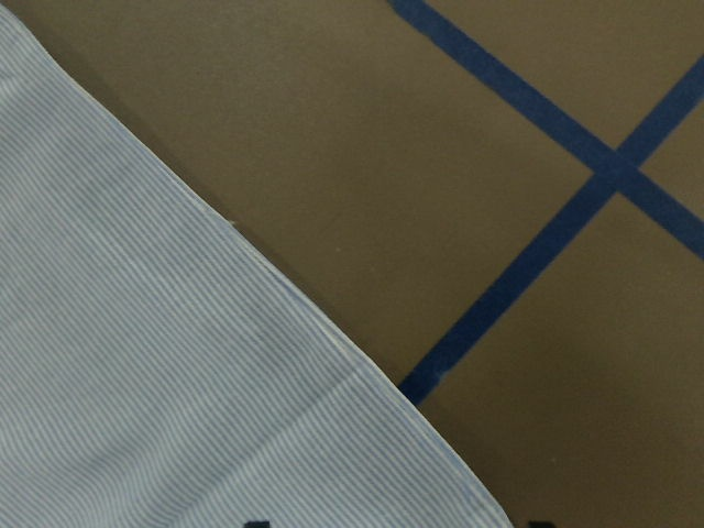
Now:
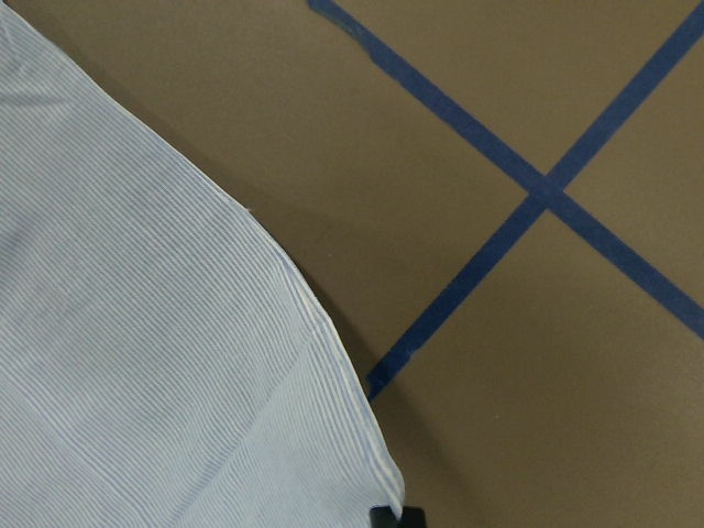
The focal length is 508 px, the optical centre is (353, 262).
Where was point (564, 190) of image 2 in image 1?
[640, 168]
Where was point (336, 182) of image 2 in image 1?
[348, 158]
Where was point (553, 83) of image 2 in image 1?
[623, 36]
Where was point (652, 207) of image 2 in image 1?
out of view
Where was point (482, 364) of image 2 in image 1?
[533, 390]
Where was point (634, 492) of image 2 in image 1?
out of view
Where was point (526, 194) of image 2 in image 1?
[590, 173]
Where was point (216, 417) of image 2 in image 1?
[189, 453]
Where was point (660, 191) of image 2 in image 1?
out of view
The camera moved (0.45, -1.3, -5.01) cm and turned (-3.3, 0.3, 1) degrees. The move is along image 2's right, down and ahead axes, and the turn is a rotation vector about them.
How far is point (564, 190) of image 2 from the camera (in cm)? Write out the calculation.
Match in image 1: (640, 168)
Lens distortion: small
Corrected for the turn = (640, 168) rotated by (3.3, -0.3, -1) degrees = (638, 133)
Shift in x = 638 - 564 = 74 px
Pixels from centre = 638 - 353 = 285 px
Depth = (focal length * move right - pixels from centre * move ahead) / shift = (508 * 0.45 - 285 * (-5.01)) / 74 = (228.6 - (-1427.85)) / 74 = 1656.45 / 74 = 22.4 cm
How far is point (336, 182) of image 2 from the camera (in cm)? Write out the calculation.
Match in image 1: (348, 158)
Lens distortion: small
Corrected for the turn = (348, 158) rotated by (3.3, -0.3, -1) degrees = (343, 127)
Shift in y = 127 - 182 = -55 px
Pixels from centre = 127 - 262 = -135 px
Depth = (focal length * move down - pixels from centre * move ahead) / shift = (508 * (-1.3) - (-135) * (-5.01)) / (-55) = (-660.4 - 676.35) / (-55) = -1336.75 / (-55) = 24.3 cm
